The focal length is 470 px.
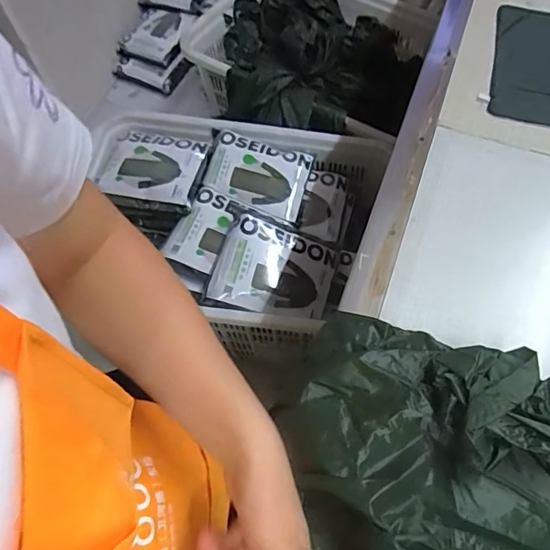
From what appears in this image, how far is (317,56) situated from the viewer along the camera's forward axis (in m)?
1.599

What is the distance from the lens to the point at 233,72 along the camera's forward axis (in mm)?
1508

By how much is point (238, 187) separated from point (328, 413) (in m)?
0.907

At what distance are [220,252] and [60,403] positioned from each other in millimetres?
957

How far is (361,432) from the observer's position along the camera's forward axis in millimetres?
445

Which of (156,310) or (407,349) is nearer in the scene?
(156,310)

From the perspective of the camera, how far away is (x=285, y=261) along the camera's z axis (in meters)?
1.130

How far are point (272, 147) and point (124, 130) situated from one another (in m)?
0.386

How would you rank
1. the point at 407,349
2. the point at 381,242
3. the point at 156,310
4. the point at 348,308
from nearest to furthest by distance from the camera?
1. the point at 156,310
2. the point at 407,349
3. the point at 348,308
4. the point at 381,242

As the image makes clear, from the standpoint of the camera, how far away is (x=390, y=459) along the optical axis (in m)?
0.429

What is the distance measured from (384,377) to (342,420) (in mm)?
66

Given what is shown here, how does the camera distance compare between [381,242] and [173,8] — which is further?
[173,8]

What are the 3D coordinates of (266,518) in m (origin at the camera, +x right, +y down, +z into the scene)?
(-0.005, 0.154, 0.282)

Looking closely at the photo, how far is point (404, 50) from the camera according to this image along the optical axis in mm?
1865

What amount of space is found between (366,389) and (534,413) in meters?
0.173

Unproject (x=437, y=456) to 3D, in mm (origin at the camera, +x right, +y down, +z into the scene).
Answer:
(167, 185, 441)

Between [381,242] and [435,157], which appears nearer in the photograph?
[381,242]

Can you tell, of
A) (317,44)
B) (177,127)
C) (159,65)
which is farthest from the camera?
(159,65)

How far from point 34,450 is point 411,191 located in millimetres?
581

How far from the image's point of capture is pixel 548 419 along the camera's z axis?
0.411 m

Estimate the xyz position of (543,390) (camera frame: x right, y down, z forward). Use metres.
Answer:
(0.273, 0.115, 0.430)

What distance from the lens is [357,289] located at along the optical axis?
583 mm

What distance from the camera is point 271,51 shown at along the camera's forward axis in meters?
1.642
